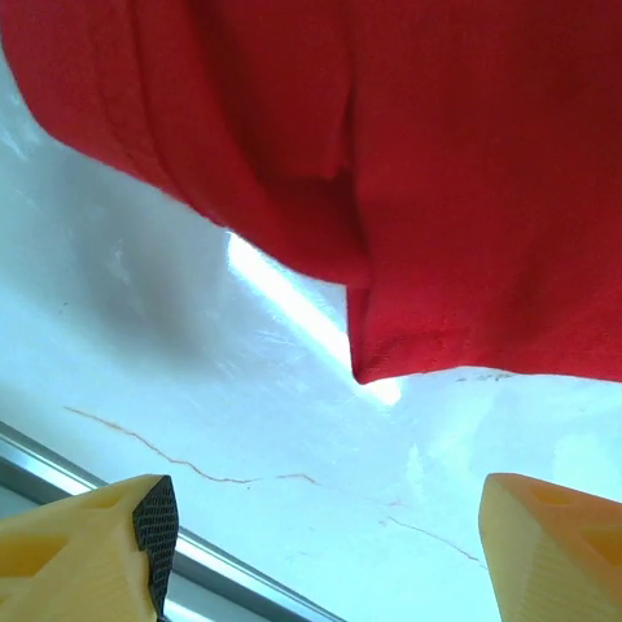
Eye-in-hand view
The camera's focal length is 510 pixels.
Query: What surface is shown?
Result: It is a pale, glossy surface with thin brownish lines or cracks.
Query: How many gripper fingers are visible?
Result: Two gripper fingers are visible.
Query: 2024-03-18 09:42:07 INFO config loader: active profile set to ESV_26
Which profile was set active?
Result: The active profile was set to ESV_26.
Query: I need to know whether the point near [201, 156] is less than 150 millimetres from the hand's fingertips. Format: JSON
Result: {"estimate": true}
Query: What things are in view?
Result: Red cloth, two yellow gripper fingers, a metal strip
